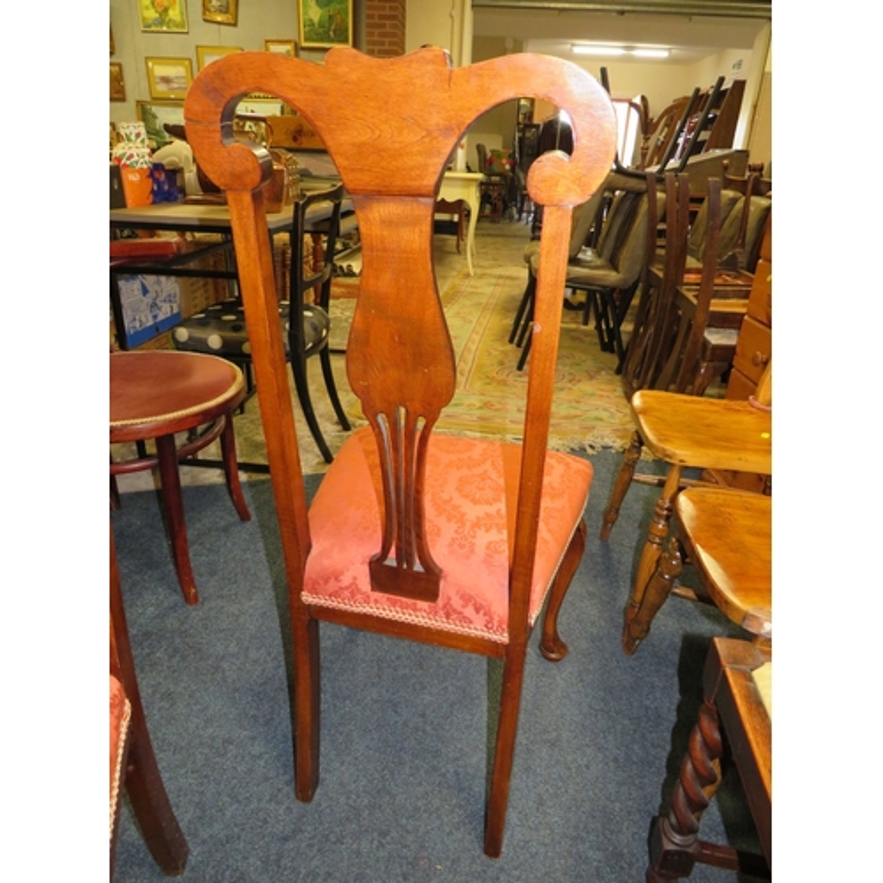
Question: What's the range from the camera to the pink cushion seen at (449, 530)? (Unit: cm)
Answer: 111 centimetres

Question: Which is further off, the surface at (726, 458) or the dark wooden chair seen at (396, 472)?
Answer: the surface at (726, 458)

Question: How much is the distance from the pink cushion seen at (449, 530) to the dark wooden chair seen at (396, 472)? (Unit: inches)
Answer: 7 inches

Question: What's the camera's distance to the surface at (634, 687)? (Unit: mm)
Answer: 1521 millimetres

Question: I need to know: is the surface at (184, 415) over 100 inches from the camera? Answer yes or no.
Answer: no

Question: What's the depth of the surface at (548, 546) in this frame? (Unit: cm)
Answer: 116 centimetres

